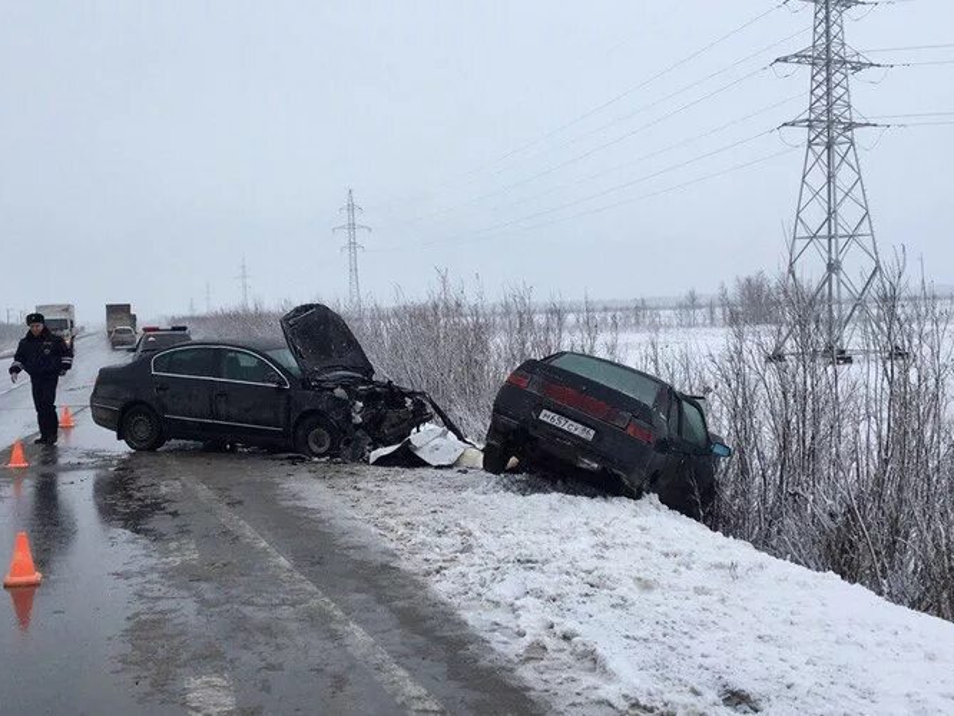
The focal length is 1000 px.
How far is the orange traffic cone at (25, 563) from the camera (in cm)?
687.5
